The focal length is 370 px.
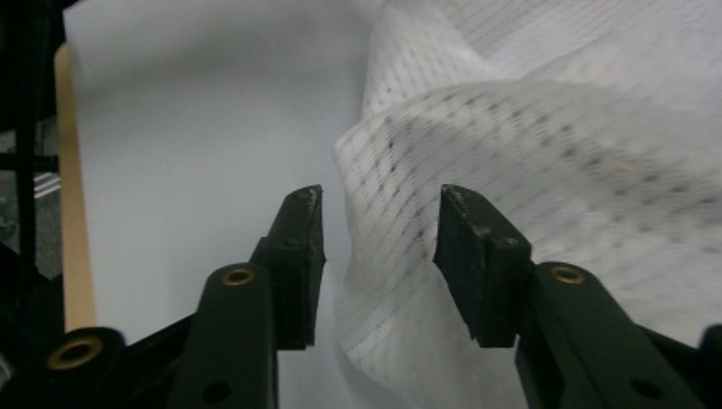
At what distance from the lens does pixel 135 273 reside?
0.187m

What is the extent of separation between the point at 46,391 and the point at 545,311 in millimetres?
77

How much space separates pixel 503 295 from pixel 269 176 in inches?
6.01

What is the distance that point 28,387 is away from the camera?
0.170 feet

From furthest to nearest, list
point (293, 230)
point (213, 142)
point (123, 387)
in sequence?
point (213, 142)
point (293, 230)
point (123, 387)

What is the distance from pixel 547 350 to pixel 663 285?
0.107 m

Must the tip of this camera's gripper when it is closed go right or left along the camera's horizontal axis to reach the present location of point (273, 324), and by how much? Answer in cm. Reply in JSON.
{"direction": "left", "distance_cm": 2.3}

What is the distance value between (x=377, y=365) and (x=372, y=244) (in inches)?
1.78

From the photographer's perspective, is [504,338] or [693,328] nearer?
[504,338]

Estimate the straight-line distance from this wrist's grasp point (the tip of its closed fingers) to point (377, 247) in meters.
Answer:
0.039

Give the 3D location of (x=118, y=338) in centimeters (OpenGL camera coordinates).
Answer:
(-4.0, -2.2, -6.0)

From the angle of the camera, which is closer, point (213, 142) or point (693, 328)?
point (693, 328)

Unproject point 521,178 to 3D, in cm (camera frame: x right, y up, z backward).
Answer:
(6.9, 1.1, -15.9)

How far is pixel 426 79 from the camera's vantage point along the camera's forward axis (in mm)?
201

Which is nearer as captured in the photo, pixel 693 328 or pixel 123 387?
pixel 123 387

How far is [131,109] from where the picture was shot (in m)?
0.251

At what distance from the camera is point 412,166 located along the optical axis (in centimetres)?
15.9

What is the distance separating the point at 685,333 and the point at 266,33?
0.913 ft

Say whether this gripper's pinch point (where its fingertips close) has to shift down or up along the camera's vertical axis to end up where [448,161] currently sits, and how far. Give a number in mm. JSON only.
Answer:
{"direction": "up", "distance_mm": 25}

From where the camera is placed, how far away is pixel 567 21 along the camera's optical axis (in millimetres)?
217

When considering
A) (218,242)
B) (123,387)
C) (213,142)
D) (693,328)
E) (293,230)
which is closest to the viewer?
(123,387)

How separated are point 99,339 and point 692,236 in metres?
0.198

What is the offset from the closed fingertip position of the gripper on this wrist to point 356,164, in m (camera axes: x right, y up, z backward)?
(-0.010, 0.024, -0.048)

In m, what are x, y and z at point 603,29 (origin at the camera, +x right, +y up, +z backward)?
(0.138, 0.099, -0.209)

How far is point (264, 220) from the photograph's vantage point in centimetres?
18.8

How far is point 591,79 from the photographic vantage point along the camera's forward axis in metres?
0.190

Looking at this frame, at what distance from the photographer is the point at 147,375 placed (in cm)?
6.2
